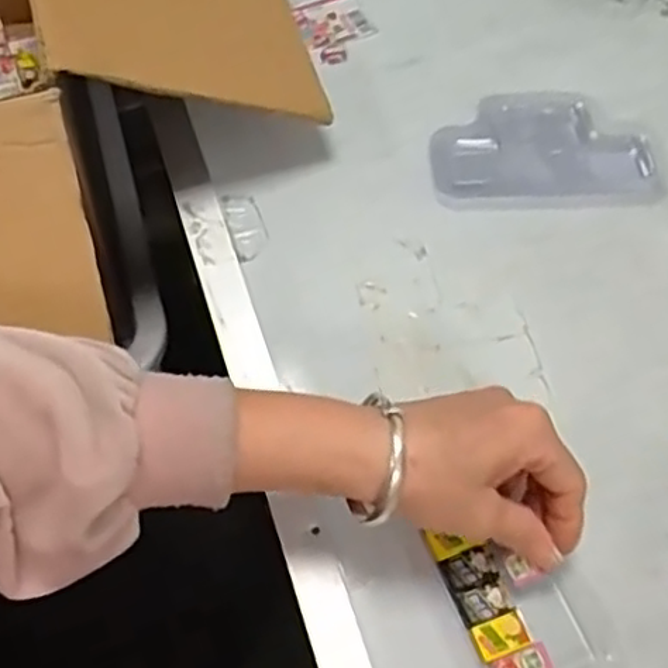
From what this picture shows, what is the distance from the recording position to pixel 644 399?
467 mm

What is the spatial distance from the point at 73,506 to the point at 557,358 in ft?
0.934

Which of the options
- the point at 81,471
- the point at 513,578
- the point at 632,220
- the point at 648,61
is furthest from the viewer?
the point at 648,61

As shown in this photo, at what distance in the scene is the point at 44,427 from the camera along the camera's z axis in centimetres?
30.3

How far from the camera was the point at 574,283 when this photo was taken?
496 mm

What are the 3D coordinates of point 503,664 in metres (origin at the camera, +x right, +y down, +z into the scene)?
(0.078, 0.154, 0.395)

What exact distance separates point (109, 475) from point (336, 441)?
0.094 meters

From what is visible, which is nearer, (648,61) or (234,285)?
(234,285)

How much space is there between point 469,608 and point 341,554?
0.066 meters

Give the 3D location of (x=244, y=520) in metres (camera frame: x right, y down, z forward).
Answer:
(-0.053, 0.109, 0.482)

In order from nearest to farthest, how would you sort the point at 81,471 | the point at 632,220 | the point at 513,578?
1. the point at 81,471
2. the point at 513,578
3. the point at 632,220

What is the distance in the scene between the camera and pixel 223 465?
334mm

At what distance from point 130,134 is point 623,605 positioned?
0.796m

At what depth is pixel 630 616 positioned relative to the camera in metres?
0.418

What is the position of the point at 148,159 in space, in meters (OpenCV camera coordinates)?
(-0.235, -0.220, 1.040)

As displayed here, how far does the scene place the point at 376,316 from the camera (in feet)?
1.576

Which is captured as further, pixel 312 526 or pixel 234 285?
pixel 234 285

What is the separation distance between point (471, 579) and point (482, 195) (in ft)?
0.755

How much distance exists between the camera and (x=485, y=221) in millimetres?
511

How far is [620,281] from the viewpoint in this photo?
1.633 feet

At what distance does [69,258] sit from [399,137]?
0.768 feet

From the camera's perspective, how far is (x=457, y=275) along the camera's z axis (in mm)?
495

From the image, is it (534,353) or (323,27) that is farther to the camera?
(323,27)
